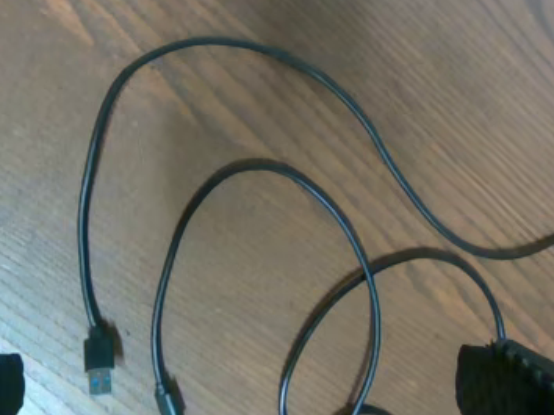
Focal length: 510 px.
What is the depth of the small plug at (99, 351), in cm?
28.9
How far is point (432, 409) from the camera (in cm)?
34.2
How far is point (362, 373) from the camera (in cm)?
32.8
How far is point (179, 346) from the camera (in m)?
0.30
